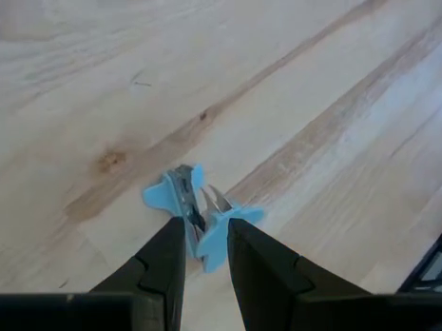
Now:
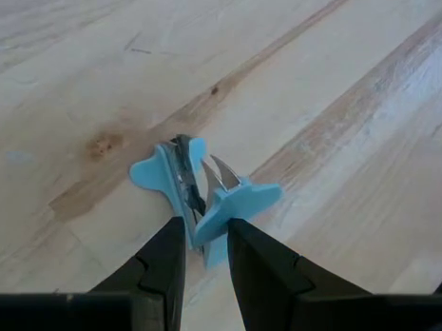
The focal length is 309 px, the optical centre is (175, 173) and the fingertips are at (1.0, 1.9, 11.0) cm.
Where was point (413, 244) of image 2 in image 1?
[377, 250]
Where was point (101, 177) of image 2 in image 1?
[108, 186]
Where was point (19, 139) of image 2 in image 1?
[42, 155]
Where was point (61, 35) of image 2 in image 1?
[81, 71]
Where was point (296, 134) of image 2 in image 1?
[272, 154]
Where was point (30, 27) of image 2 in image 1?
[56, 64]
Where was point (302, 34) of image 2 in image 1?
[279, 69]
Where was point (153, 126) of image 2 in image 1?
[152, 146]
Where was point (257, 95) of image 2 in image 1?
[239, 120]
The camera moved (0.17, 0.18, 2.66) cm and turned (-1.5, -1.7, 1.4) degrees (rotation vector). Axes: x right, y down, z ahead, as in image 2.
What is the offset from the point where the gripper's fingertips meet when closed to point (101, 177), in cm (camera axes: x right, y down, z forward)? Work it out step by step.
Same point in image 1: (108, 186)
Lens distortion: small
With the camera's turn undone = (108, 186) rotated by (1.5, 1.7, -1.4) degrees = (118, 179)
Parallax in x = 118 - 101 = 17 px
Pixels from centre = 118 - 175 = -57 px
Depth = (focal length × move right - pixels from centre × move ahead) / parallax = (309 × 0.17 - (-57) × 2.66) / 17 = (52.53 - (-151.62)) / 17 = 204.15 / 17 = 12.0 cm
Right of the camera = (x - centre x) × depth / focal length = (101 - 175) × 12.0 / 309 = -2.9 cm
Down from the camera = (y - centre y) × depth / focal length = (177 - 173) × 12.0 / 309 = 0.2 cm
From the fingertips = (right, down, depth) - fingertips = (-2.9, 0.2, 12.0) - (1.0, 1.9, 11.0) = (-3.9, -1.7, 1.0) cm
Would closing now pinch that exact spot? no
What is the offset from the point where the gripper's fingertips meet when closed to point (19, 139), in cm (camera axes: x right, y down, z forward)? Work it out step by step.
Same point in image 1: (42, 155)
Lens distortion: small
With the camera's turn undone = (42, 155) rotated by (1.5, 1.7, -1.4) degrees = (52, 150)
Parallax in x = 52 - 19 = 33 px
Pixels from centre = 52 - 175 = -123 px
Depth = (focal length × move right - pixels from centre × move ahead) / parallax = (309 × 0.17 - (-123) × 2.66) / 33 = (52.53 - (-327.18)) / 33 = 379.71 / 33 = 11.5 cm
Right of the camera = (x - centre x) × depth / focal length = (19 - 175) × 11.5 / 309 = -5.8 cm
Down from the camera = (y - centre y) × depth / focal length = (139 - 173) × 11.5 / 309 = -1.3 cm
From the fingertips = (right, down, depth) - fingertips = (-5.8, -1.3, 11.5) - (1.0, 1.9, 11.0) = (-6.8, -3.2, 0.5) cm
Would closing now pinch that exact spot? no
